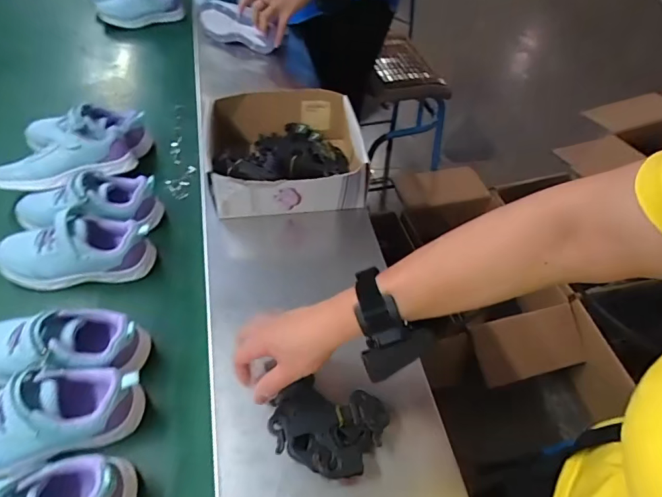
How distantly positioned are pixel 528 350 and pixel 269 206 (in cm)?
79.3

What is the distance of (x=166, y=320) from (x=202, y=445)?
157 mm

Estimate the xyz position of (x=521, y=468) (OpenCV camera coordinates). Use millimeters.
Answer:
(392, 452, 896)

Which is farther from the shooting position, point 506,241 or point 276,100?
point 276,100

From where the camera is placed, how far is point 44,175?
2.100 feet

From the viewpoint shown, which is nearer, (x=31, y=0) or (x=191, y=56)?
(x=191, y=56)

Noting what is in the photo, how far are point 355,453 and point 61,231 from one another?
17.51 inches

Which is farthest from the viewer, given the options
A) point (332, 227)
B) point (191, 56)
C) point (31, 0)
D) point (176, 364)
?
point (31, 0)

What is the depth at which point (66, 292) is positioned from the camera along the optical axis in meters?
0.574

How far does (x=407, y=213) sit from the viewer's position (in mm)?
1280

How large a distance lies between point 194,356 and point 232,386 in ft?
0.335

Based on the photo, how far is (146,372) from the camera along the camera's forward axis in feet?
1.716

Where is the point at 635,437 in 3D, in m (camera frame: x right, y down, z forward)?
(0.152, 0.094, 0.217)

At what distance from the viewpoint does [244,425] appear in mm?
460

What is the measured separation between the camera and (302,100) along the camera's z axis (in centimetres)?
72.8

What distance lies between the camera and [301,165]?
63.4 cm

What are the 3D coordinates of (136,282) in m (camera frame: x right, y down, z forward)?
(-0.262, 0.046, 0.589)

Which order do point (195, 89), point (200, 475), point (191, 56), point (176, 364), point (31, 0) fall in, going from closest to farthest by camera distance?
point (200, 475) < point (176, 364) < point (195, 89) < point (191, 56) < point (31, 0)

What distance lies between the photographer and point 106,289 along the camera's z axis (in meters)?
0.584

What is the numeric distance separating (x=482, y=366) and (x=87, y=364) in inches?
35.92

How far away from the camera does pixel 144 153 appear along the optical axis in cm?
75.9

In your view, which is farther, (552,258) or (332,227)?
(332,227)

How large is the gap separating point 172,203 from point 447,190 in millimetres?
1005
